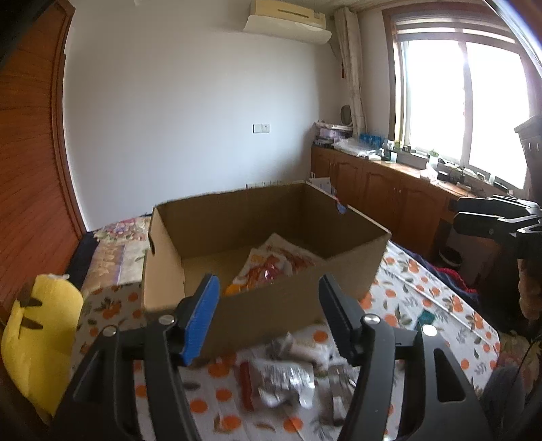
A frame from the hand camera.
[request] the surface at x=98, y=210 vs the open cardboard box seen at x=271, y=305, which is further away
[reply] the surface at x=98, y=210
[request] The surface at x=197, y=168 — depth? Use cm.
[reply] roughly 182.6 cm
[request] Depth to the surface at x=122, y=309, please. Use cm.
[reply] roughly 26.4 cm
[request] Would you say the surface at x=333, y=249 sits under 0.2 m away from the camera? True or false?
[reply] false
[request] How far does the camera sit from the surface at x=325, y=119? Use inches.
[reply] roughly 81.8 in
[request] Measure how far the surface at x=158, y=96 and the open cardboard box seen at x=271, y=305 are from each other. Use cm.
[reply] roughly 192.7 cm
